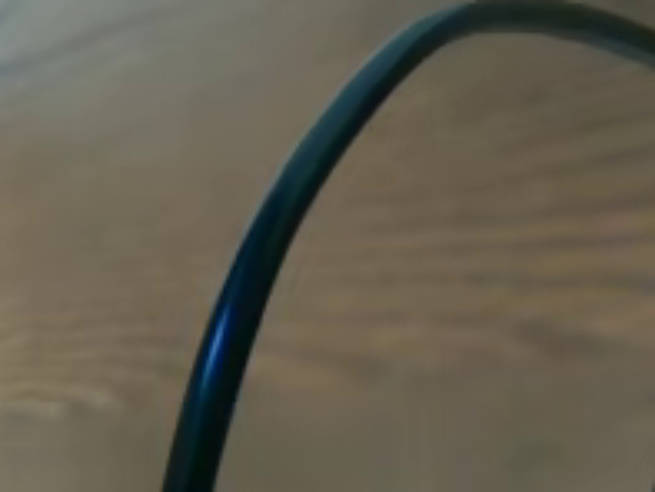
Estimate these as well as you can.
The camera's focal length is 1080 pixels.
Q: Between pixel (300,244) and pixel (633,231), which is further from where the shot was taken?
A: pixel (300,244)
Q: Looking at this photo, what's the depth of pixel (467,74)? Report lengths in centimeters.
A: 42.6
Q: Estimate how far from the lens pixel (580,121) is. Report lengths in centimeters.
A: 39.0
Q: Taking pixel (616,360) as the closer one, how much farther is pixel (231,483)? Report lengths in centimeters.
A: 12.7
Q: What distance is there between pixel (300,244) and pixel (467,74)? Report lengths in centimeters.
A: 10.7
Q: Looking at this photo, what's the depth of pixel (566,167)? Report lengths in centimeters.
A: 39.1
